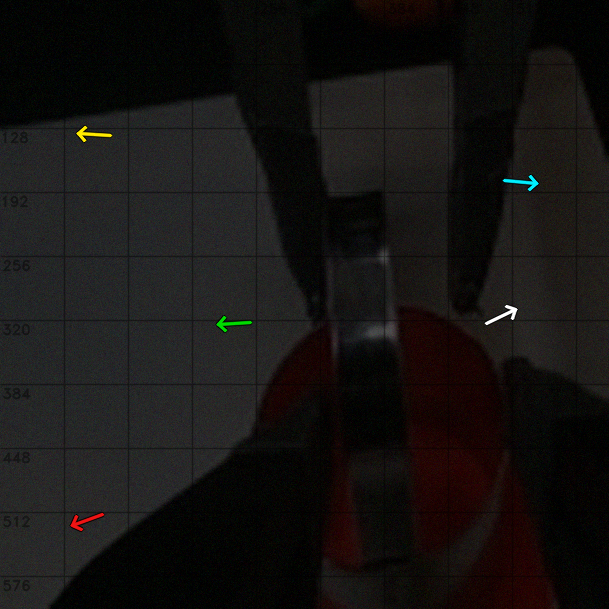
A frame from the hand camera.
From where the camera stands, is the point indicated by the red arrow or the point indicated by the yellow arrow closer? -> It looks like the point indicated by the red arrow is nearer.
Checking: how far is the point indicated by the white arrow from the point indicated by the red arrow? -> Around 128 mm.
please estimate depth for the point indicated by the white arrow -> Looks like 224 mm.
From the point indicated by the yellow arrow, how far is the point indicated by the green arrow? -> I get 108 mm.
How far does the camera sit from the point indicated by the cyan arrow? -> Depth: 251 mm.
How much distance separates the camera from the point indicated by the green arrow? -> 244 mm, roughly.
